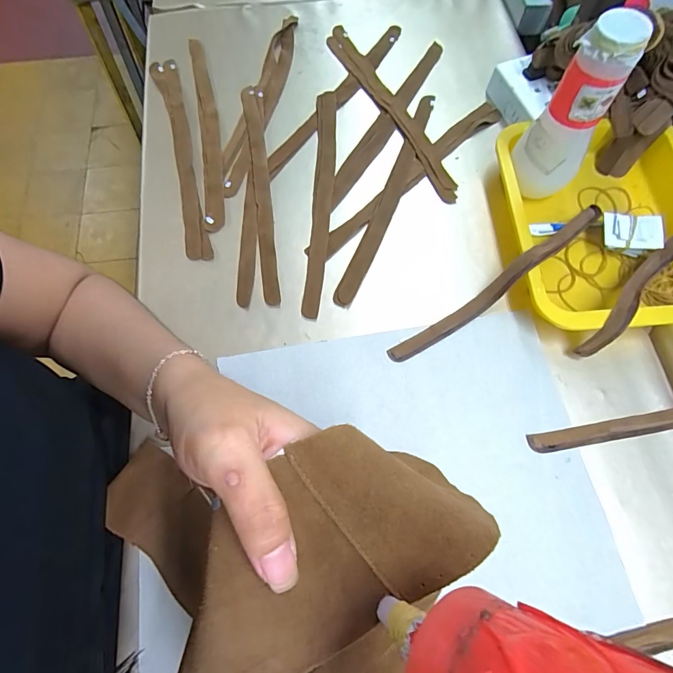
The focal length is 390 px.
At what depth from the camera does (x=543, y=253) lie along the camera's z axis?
0.388 meters

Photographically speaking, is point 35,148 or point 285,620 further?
point 35,148

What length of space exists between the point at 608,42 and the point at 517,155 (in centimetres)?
13.8

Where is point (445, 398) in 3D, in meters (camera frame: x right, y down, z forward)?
(0.107, 0.061, 0.380)

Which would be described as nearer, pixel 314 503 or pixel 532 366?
pixel 314 503

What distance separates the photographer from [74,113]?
1459 mm

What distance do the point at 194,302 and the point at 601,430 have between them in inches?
16.89

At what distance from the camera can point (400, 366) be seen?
389 mm

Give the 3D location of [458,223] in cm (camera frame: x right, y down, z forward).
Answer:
(14.2, -13.2, 45.0)

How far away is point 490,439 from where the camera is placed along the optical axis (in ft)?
1.196

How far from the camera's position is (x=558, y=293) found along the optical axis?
41.4cm

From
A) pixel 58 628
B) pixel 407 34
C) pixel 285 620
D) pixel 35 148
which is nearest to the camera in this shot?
pixel 285 620

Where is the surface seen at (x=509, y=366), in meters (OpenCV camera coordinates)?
(0.174, 0.030, 0.388)

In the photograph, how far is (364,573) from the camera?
5.84 inches

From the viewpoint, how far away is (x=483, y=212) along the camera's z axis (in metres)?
0.461

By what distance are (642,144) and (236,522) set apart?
574 mm

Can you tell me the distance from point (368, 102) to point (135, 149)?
1180 millimetres

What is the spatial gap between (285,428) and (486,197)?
16.56 inches

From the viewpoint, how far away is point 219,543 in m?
0.167

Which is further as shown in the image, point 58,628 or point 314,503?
point 58,628

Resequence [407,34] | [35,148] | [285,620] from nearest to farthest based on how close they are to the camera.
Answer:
[285,620], [407,34], [35,148]

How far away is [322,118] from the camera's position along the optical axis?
1.642ft

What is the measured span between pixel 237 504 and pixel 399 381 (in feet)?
0.857
